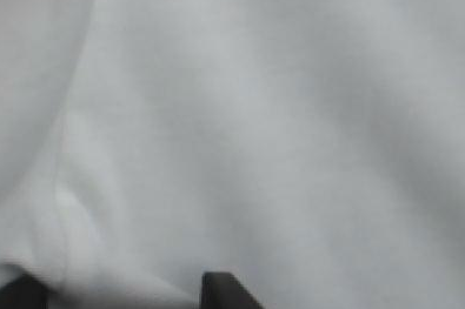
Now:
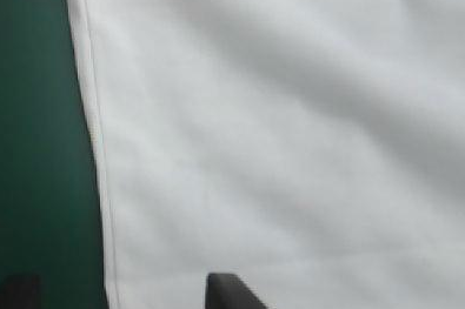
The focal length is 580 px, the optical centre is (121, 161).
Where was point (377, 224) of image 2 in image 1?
out of view
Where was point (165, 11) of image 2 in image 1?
out of view
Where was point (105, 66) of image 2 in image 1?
out of view
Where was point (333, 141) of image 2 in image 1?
out of view
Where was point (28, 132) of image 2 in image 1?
out of view
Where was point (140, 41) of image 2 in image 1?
out of view
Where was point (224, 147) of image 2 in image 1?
out of view
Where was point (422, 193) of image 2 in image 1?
out of view
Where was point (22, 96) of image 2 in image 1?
out of view
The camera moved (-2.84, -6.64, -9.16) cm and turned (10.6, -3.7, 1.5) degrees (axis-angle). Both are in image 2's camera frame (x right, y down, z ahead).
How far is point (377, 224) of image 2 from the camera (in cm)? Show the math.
Match in image 1: out of view, so can't triangulate
Estimated depth ~ 21.6 cm
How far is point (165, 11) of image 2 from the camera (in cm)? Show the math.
Match in image 1: out of view, so can't triangulate
Estimated depth ~ 22.2 cm
